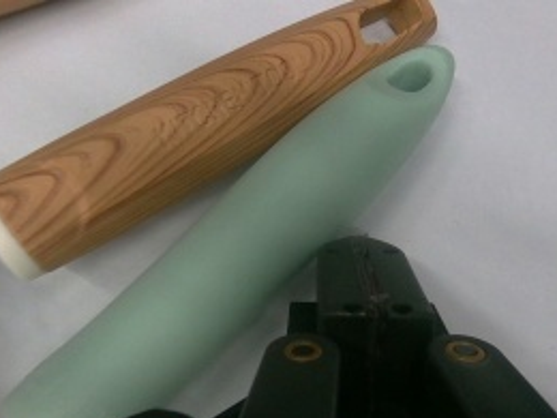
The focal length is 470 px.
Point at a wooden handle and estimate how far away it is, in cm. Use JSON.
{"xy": [69, 198], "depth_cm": 9.2}
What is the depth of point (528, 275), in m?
0.123
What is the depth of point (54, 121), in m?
0.120
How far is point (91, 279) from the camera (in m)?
0.111
